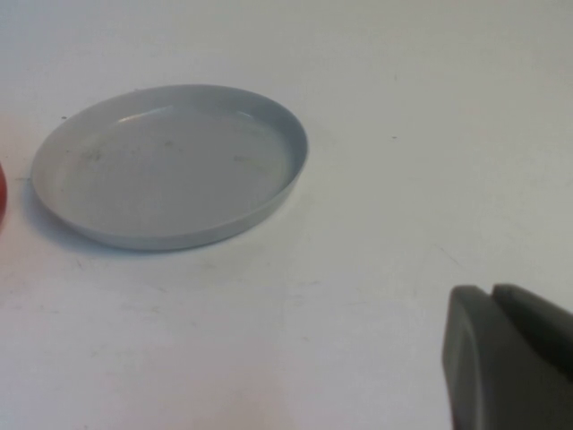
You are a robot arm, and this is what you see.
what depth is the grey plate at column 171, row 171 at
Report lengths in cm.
Looks like 39.3 cm.

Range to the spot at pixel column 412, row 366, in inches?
Around 10.7 in.

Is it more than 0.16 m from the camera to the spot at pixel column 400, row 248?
Yep

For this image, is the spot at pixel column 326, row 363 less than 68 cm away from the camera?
Yep

